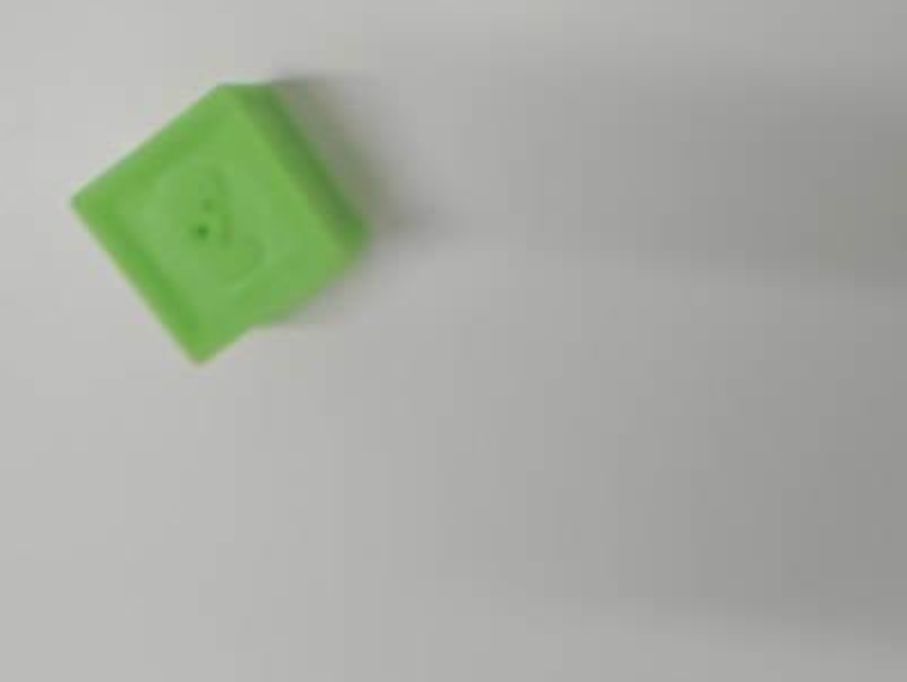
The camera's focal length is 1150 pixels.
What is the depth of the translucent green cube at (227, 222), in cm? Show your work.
Real span ≈ 5.7 cm
Endpoints: (161, 133), (292, 308)
Span in pixels = √((292 − 161)² + (308 − 133)²) = 219 px
Depth = focal length × real span ÷ span in pixels = 1150 × 5.7 ÷ 219 = 29.9 cm
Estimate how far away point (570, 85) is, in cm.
34.9
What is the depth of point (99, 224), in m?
0.318
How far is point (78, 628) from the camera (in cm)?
41.7
